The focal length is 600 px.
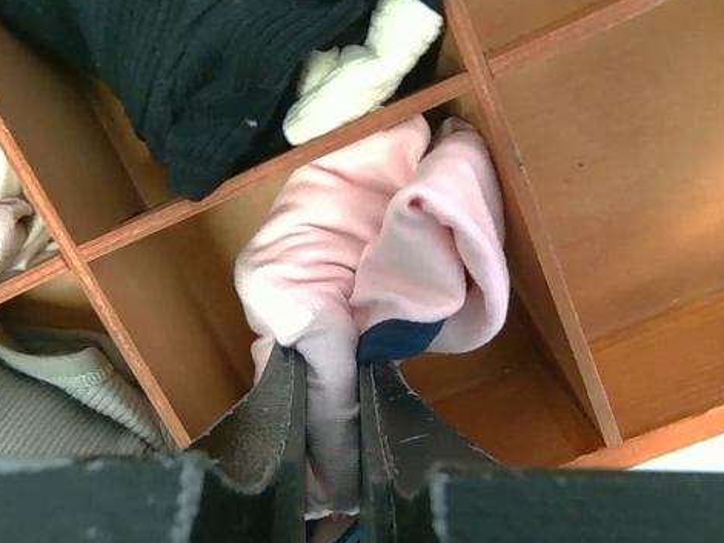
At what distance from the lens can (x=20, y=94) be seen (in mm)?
115

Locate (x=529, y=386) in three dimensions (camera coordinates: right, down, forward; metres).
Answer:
(0.044, 0.031, 0.160)

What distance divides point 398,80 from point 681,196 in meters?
0.09

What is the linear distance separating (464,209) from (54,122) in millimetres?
87

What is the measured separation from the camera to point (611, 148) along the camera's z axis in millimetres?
156

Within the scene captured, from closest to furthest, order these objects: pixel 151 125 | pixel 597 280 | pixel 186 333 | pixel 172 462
1. pixel 172 462
2. pixel 151 125
3. pixel 186 333
4. pixel 597 280

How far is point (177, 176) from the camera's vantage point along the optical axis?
4.30 inches

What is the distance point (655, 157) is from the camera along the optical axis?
156mm

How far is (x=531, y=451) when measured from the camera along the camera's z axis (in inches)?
5.45

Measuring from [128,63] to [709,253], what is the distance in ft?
0.49

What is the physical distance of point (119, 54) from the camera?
107 millimetres

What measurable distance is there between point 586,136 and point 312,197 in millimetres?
74

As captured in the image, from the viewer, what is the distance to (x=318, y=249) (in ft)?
0.42

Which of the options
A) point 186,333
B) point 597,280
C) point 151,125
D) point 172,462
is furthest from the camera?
point 597,280

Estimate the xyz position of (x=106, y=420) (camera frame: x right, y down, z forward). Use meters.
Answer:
(-0.060, 0.035, 0.138)

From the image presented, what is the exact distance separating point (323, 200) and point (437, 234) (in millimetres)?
25

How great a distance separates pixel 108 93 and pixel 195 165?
5.7cm

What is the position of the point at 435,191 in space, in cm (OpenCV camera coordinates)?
(1.4, -1.5, 11.6)

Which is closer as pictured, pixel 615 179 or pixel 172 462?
pixel 172 462

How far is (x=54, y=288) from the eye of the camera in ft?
0.51

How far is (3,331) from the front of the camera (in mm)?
148

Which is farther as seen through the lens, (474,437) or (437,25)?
(474,437)

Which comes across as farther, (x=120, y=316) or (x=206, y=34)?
(x=120, y=316)
